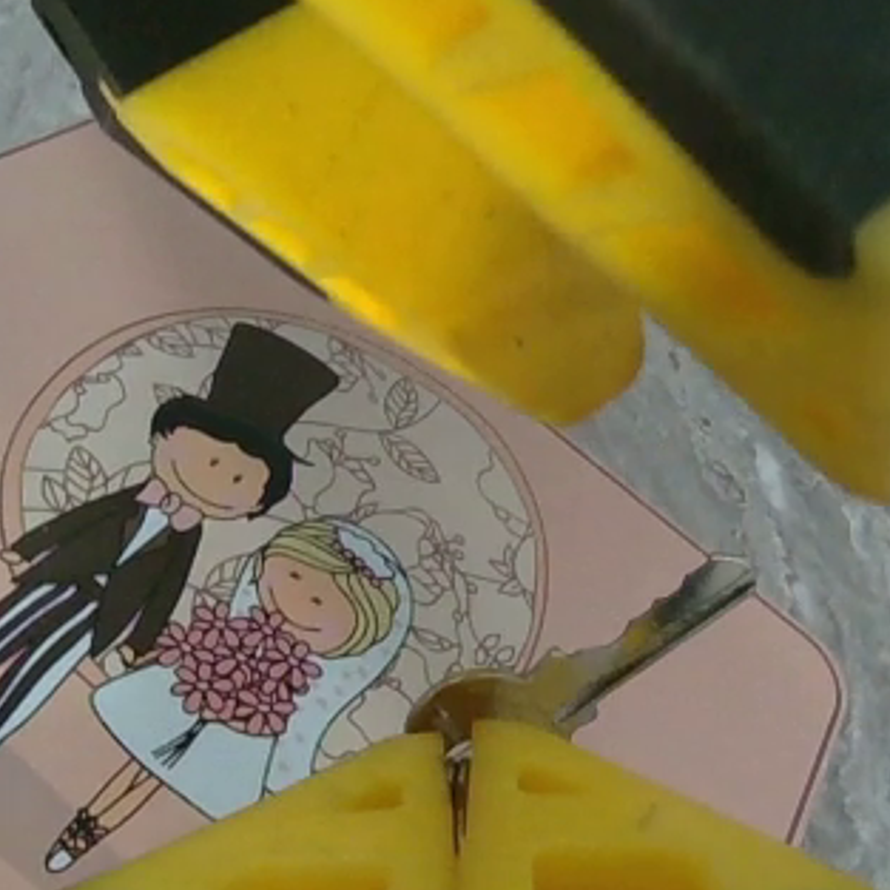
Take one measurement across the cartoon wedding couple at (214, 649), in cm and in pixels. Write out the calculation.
Actual size ≈ 6.5 cm
Opposite edges: (75, 510), (314, 749)
Size in pixels = sqrt((314 - 75)^2 + (749 - 510)^2) = 338 px
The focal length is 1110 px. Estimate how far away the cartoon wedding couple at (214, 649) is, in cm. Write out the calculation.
Depth = focal length * actual size / size in pixels = 1110 * 6.5 / 338 = 21.3 cm
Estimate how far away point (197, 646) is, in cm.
20.7
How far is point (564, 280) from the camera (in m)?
0.128
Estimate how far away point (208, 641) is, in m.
0.209
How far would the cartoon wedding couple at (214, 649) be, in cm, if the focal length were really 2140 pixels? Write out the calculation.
Depth = focal length * actual size / size in pixels = 2140 * 6.5 / 338 = 41.2 cm
